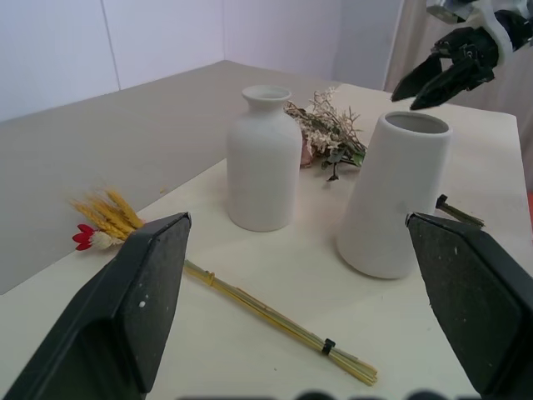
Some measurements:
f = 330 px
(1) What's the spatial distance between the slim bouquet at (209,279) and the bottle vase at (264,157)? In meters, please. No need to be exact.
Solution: 0.12 m
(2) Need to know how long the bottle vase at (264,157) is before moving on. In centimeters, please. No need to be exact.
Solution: 14 cm
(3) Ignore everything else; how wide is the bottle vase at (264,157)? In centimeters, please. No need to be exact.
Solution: 7 cm
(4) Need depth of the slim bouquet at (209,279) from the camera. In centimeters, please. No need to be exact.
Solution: 28 cm
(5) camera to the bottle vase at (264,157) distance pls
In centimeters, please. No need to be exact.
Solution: 30 cm
